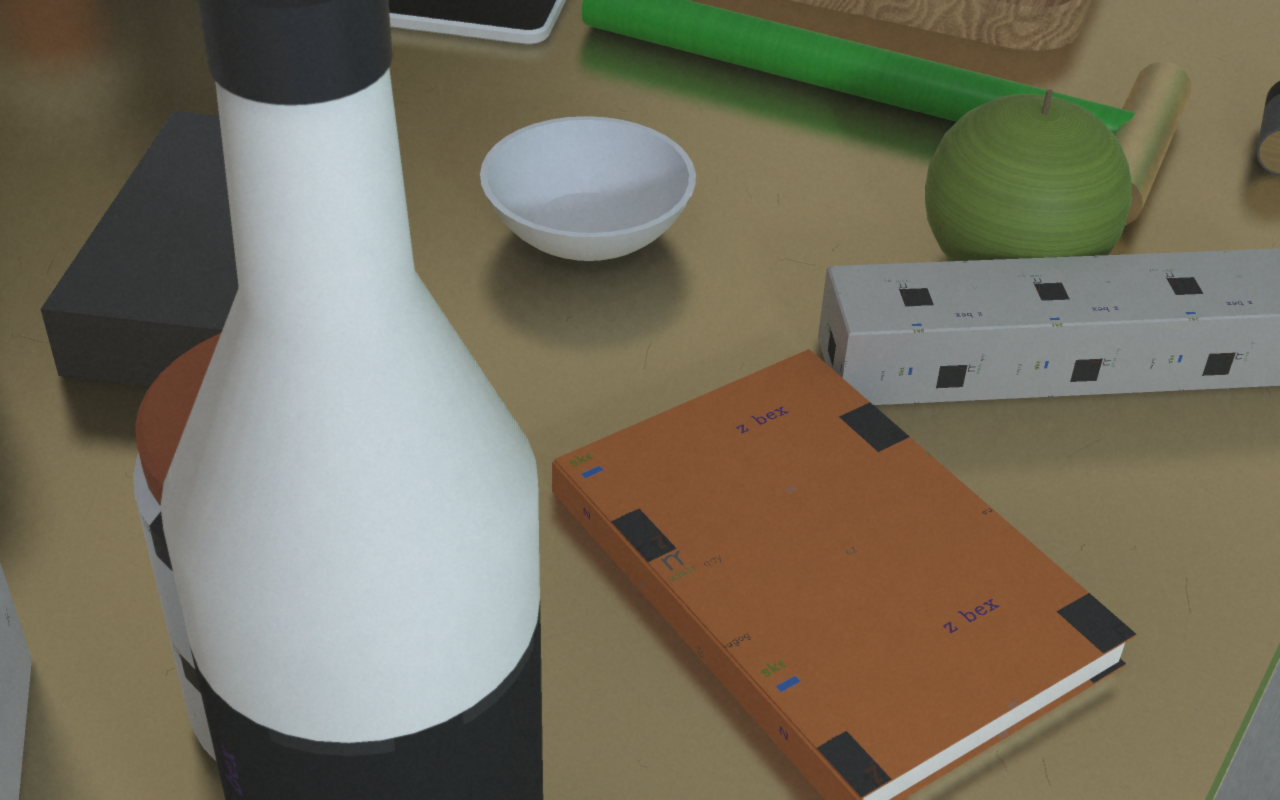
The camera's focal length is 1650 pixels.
From where this photo was taken, how far away is the hammer at (893, 73)?
0.791 m
Please identify which of the point at (277, 350) and the bowl at (587, 185) is nearest the camera.
the point at (277, 350)
Check which of the book at (839, 578) and the point at (678, 152) is farther from the camera.
the point at (678, 152)
How far off is the point at (196, 214) from whoever took this picture?
0.664 m
From where this photo was taken, how far away is the point at (1176, 199)?
0.755 m
The point at (1018, 345) is how far from the camera?
0.628 m
Is it the point at (76, 405) or the point at (735, 31) that's farther from the camera?
the point at (735, 31)
